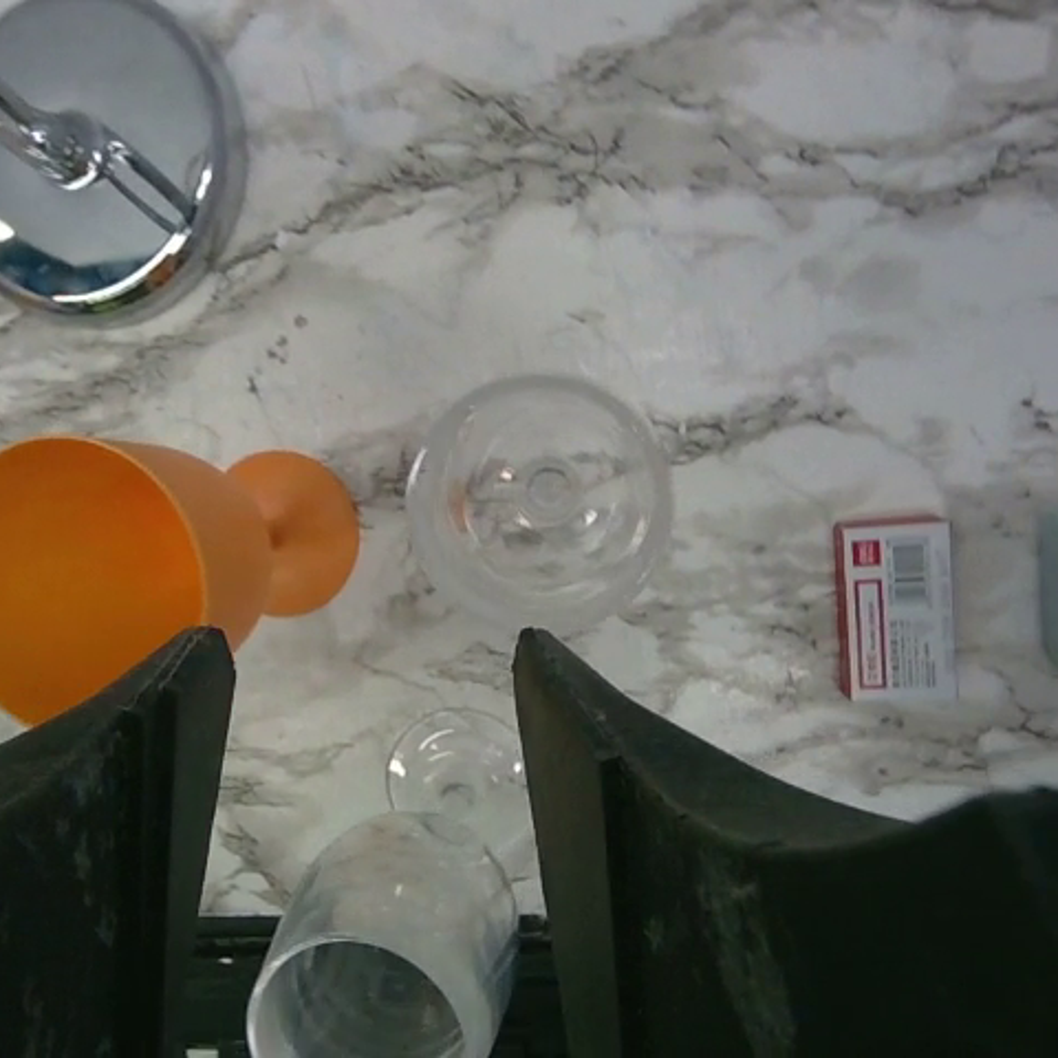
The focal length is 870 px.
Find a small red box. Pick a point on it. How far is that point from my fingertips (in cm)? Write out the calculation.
Where the fingertips would meet: pixel (367, 648), depth ~ 14.9 cm
Small red box: pixel (898, 605), depth ~ 32.9 cm
Ahead = object depth - fingertip depth = 32.9 - 14.9 = 18.0 cm
Right of the fingertips ~ 19.6 cm
Down from the fingertips ~ 0.7 cm
Total distance = sqrt(ahead**2 + right**2 + down**2) = sqrt(18.0**2 + 19.6**2 + 0.7**2) = 26.6 cm
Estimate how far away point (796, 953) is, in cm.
5.0
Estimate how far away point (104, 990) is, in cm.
8.9
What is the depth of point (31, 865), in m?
0.072
